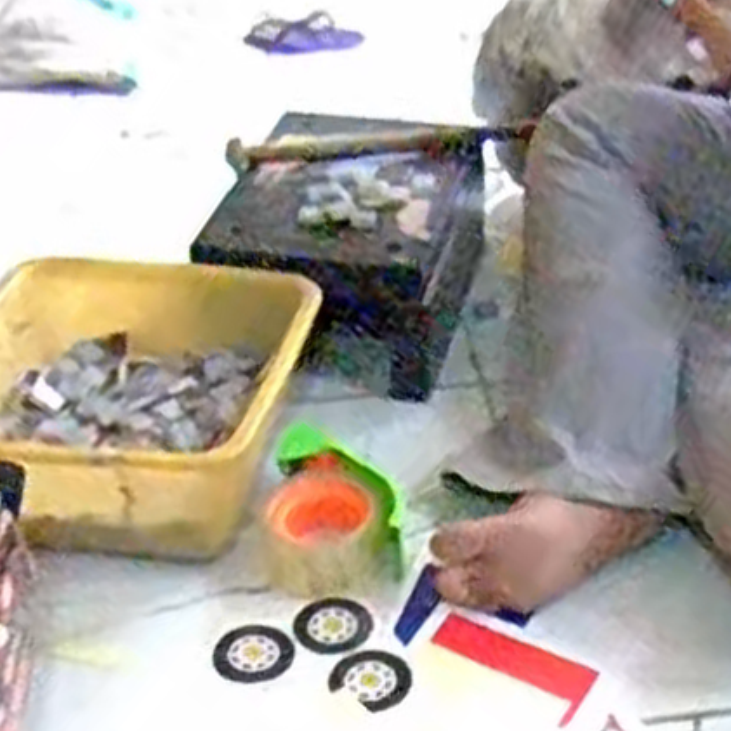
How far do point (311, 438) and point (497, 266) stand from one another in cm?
37.4

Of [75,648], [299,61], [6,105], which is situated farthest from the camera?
[299,61]

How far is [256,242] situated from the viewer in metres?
1.12

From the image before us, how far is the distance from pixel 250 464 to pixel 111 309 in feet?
0.73

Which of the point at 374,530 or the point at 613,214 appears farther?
the point at 613,214

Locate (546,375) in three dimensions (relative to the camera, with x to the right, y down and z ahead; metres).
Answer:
(0.147, 0.009, 1.063)

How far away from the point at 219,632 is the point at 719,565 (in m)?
0.36

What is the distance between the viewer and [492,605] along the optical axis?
92.1 cm

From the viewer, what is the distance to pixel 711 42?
1.10 metres

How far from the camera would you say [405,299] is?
111.3 centimetres

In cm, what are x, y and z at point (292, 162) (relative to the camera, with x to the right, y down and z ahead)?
(-6.4, -17.9, 119.5)

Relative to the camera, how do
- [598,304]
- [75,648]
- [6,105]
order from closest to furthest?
[75,648], [598,304], [6,105]

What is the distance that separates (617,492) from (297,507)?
0.24 meters

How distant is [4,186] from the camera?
157.0cm

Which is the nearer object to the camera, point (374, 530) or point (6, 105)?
point (374, 530)

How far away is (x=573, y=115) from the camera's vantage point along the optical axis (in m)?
1.15

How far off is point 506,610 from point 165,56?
1.06 metres

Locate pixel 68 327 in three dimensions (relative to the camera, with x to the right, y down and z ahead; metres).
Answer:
(-0.247, -0.031, 1.110)

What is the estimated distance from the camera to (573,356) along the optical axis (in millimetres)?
1059

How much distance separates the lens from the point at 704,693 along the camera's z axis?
857mm

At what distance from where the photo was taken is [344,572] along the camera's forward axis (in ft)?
3.14

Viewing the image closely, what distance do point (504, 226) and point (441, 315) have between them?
0.24 metres

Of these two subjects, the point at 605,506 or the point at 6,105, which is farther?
the point at 6,105
